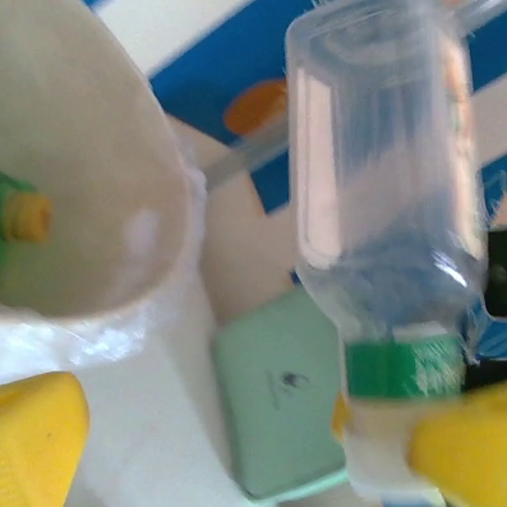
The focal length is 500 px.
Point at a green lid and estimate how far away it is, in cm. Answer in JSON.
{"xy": [424, 367], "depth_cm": 15.8}
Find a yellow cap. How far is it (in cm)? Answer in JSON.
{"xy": [27, 210], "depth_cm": 30.6}
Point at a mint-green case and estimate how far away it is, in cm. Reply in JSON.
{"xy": [277, 354], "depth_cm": 71.2}
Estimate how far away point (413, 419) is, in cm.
15.2
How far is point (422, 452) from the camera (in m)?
0.144
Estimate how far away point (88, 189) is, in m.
0.367
